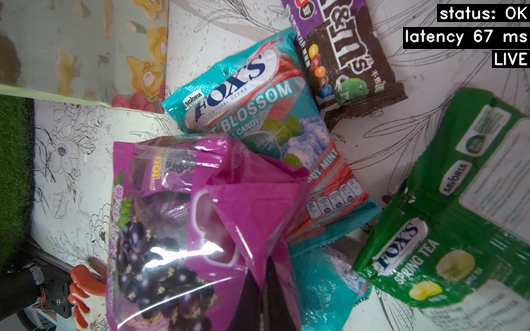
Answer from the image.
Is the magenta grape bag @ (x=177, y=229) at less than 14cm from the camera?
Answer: yes
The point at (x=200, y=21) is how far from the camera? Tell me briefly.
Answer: Roughly 19.5cm from the viewpoint.
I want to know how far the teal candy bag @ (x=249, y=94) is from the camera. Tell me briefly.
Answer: Somewhere near 14.3cm.
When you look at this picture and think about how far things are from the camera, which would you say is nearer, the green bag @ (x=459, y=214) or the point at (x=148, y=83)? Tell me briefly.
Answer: The green bag @ (x=459, y=214) is closer.
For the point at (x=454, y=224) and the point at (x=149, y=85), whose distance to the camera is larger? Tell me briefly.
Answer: The more distant is the point at (x=149, y=85).
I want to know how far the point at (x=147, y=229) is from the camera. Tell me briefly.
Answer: 10.1cm, roughly.
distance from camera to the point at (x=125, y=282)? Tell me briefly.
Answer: Roughly 10.3cm.
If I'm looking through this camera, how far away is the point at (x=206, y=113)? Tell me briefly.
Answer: 15.8cm or so.
